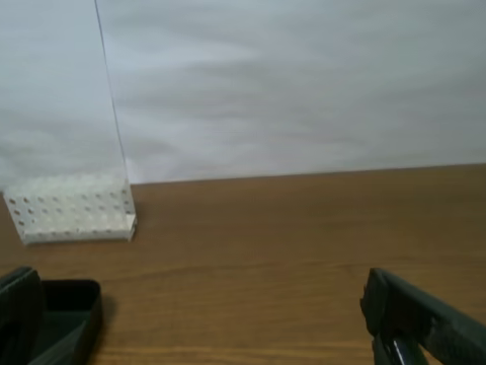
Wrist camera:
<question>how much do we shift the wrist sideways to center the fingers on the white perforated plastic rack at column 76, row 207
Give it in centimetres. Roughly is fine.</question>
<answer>left 21</answer>
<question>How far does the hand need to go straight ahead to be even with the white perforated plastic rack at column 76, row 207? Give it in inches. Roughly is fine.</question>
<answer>12</answer>
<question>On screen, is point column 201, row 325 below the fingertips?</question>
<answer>yes</answer>
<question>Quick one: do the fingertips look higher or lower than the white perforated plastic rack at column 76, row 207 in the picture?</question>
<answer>lower</answer>
